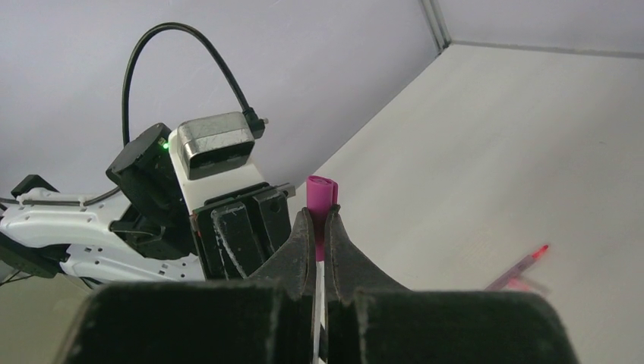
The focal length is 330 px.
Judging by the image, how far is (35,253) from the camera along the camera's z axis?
0.42m

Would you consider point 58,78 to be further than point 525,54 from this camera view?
No

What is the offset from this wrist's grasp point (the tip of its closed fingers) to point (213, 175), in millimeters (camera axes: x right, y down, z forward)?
(-76, -21, 77)

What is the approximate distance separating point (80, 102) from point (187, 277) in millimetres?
396

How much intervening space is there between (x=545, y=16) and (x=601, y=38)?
10.3 cm

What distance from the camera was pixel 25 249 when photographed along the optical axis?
0.41m

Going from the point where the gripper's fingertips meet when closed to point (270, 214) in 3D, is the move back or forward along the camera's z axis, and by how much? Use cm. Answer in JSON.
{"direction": "forward", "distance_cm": 7.7}

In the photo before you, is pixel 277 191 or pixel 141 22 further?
pixel 141 22

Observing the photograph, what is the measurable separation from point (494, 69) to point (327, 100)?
0.38 meters

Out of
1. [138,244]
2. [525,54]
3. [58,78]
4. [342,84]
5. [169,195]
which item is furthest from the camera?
[342,84]

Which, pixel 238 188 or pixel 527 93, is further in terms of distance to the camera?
pixel 527 93

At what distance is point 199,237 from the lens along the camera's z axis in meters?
0.23

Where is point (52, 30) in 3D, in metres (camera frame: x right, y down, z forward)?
(-0.457, -0.255, 0.544)

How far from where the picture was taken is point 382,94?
87.6 cm

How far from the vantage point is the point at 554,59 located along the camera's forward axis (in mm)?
617

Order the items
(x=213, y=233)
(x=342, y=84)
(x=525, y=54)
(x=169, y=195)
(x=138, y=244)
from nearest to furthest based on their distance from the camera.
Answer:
(x=213, y=233)
(x=169, y=195)
(x=138, y=244)
(x=525, y=54)
(x=342, y=84)

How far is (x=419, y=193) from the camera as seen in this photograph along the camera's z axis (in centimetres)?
58.6

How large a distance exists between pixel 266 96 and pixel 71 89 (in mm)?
364

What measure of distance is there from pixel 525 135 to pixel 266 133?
1.745 ft

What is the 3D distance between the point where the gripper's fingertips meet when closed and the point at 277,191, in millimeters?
92

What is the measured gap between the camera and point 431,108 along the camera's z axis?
0.71 metres

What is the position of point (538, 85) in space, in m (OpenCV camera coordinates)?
(0.392, -0.178, 0.596)

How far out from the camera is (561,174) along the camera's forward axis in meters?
0.47

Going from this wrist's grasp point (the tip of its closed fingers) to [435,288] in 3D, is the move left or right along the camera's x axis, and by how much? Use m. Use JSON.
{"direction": "right", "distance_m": 0.159}

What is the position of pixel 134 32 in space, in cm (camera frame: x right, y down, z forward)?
(-34.7, -27.3, 59.2)

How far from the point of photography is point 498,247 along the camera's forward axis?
0.45m

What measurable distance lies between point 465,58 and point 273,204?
719mm
